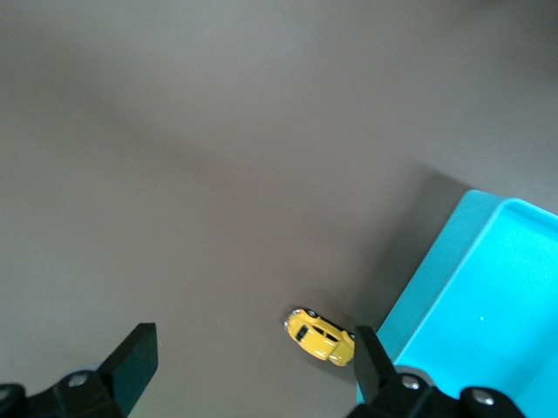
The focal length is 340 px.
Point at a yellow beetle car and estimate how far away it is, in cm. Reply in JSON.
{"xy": [318, 335], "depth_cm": 45.7}
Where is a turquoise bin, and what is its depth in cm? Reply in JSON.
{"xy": [473, 320], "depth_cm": 45.4}
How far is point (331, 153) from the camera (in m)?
0.425
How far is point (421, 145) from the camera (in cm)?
40.9
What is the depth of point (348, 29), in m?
0.387
